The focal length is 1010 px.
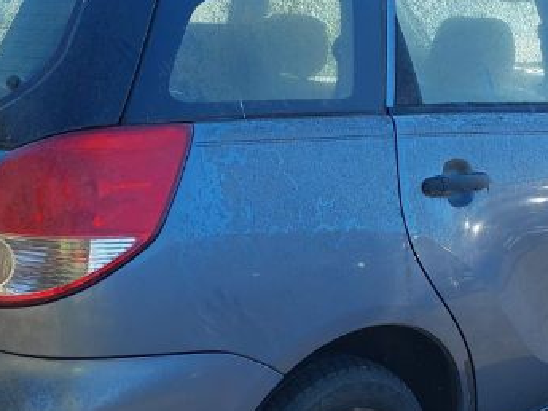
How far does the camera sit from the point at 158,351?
79.5 inches

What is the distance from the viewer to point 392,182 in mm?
2448

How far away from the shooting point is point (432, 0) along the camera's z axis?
2777 mm

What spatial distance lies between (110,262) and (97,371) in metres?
0.22

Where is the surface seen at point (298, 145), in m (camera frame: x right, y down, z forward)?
(0.06, -0.13, 2.30)

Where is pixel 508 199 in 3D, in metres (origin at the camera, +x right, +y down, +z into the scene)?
(0.63, -0.01, 2.72)

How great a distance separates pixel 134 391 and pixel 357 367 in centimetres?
65

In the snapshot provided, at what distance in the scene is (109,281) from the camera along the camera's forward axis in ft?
6.52

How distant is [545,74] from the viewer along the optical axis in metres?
3.05

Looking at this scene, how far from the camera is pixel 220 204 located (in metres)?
2.12

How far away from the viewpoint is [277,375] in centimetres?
220

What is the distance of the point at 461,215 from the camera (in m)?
2.59

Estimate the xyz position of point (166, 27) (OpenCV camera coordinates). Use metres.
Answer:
(-0.23, -0.38, 2.19)

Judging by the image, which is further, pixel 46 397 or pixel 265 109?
pixel 265 109

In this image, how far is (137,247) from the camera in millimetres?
2015

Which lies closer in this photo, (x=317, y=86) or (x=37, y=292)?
(x=37, y=292)

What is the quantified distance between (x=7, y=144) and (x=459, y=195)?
3.77 ft

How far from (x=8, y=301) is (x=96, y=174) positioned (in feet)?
1.02

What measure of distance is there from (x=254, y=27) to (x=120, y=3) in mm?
324

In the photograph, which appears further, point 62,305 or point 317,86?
point 317,86

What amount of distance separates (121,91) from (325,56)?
58 cm
